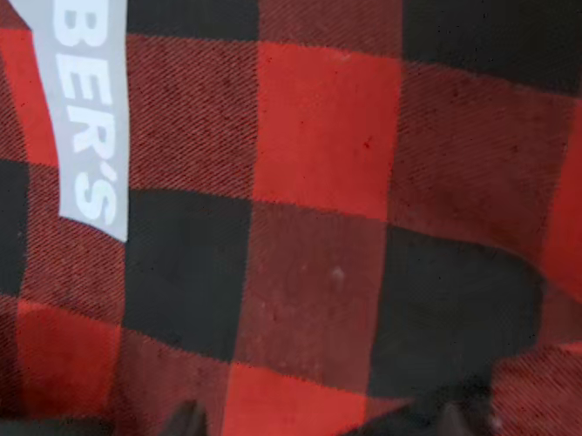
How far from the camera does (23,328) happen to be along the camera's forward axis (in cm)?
19.1

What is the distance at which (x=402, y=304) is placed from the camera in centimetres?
14.0

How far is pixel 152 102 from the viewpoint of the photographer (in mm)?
147

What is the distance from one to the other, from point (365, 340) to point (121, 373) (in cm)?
7.5

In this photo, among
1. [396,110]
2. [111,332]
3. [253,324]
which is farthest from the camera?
[111,332]

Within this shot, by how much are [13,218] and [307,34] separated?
0.358ft

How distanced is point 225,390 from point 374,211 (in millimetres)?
59

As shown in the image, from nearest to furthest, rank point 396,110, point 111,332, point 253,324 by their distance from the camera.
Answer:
point 396,110, point 253,324, point 111,332

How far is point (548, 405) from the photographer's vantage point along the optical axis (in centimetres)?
13.5

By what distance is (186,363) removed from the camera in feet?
0.542

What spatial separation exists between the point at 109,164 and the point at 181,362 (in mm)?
53

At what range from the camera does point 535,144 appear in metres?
0.122

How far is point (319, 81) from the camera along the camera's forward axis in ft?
0.432

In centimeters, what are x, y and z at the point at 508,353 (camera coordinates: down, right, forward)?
(2.7, 4.8, 13.4)

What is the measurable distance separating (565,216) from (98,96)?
0.116 metres

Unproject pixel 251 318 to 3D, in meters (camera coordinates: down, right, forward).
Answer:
(0.022, -0.010, 0.155)

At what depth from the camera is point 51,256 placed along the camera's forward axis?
0.181 m

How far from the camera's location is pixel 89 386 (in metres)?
0.186

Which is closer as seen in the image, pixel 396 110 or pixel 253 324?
pixel 396 110

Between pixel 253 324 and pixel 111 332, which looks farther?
pixel 111 332

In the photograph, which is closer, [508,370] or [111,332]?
[508,370]

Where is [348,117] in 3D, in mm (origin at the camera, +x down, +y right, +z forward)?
(-22, 13, 133)
